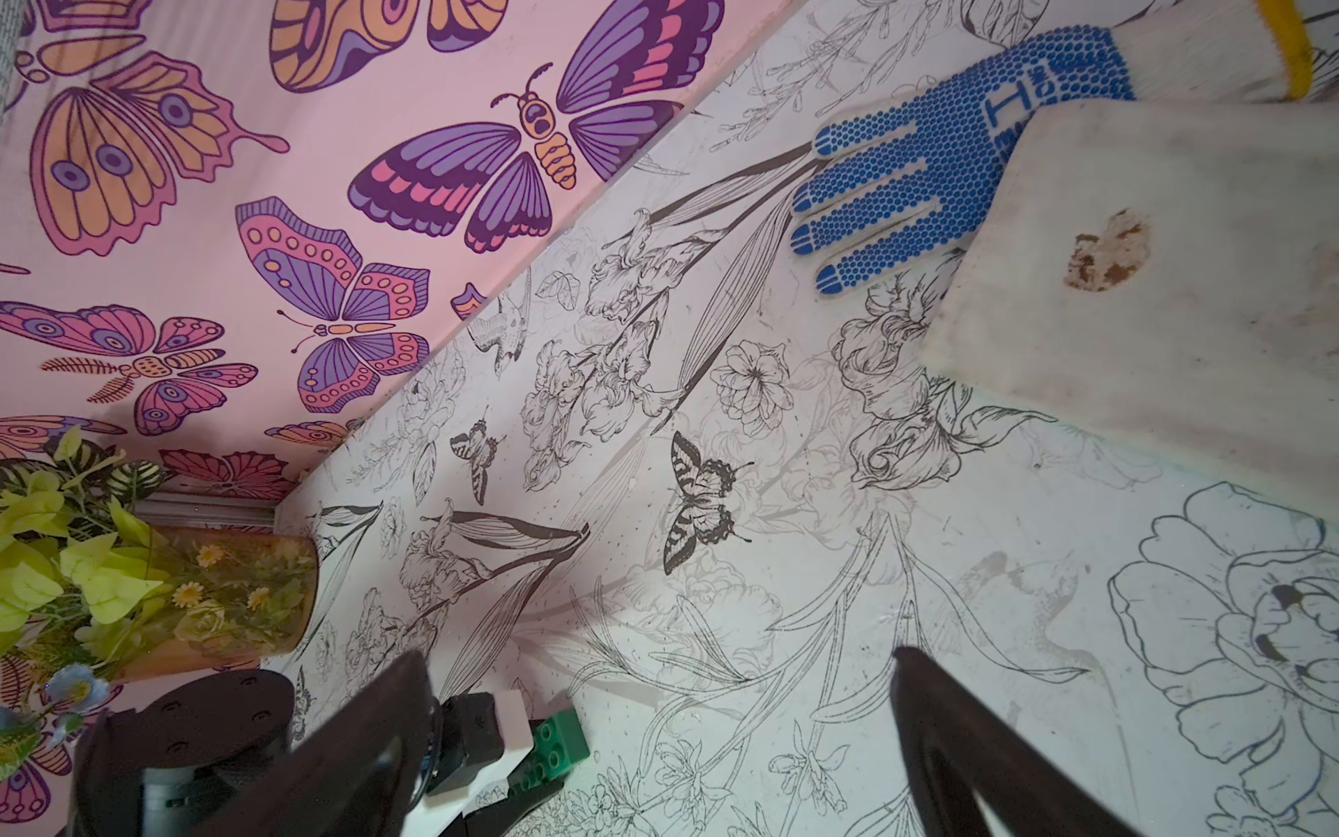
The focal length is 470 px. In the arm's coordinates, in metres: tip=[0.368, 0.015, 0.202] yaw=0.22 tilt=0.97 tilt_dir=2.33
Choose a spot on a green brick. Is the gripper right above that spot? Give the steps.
Green brick: pixel (558, 739)
Spot straight below the gripper: (882, 620)
Offset right in the picture: about -0.214 m
Offset up in the picture: about -0.080 m
Picture right, in the arm's axes = (cos(yaw), sin(yaw)) = (cos(0.22), sin(0.22)) = (0.976, 0.218)
Picture up, in the arm's axes = (-sin(yaw), cos(yaw)) = (-0.218, 0.976)
Move = offset right * picture right + offset up * picture up = -0.214 * (0.976, 0.218) + (-0.080) * (-0.218, 0.976) = (-0.191, -0.125) m
New position = tip + move = (0.368, 0.015) + (-0.191, -0.125) = (0.177, -0.110) m
Distance to move = sqrt((-0.191)^2 + (-0.125)^2) = 0.228 m
Lined up (within 0.02 m)? 0.228 >= 0.02, so no
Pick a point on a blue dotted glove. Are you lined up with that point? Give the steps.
Blue dotted glove: pixel (943, 167)
Spot straight below the gripper: (882, 620)
Offset right in the picture: about 0.065 m
Offset up in the picture: about 0.226 m
Picture right, in the arm's axes = (cos(yaw), sin(yaw)) = (cos(0.22), sin(0.22)) = (0.976, 0.218)
Picture up, in the arm's axes = (-sin(yaw), cos(yaw)) = (-0.218, 0.976)
Move = offset right * picture right + offset up * picture up = 0.065 * (0.976, 0.218) + 0.226 * (-0.218, 0.976) = (0.014, 0.235) m
New position = tip + move = (0.368, 0.015) + (0.014, 0.235) = (0.382, 0.250) m
Distance to move = sqrt(0.014^2 + 0.235^2) = 0.235 m
Lined up (within 0.02 m)? 0.235 >= 0.02, so no
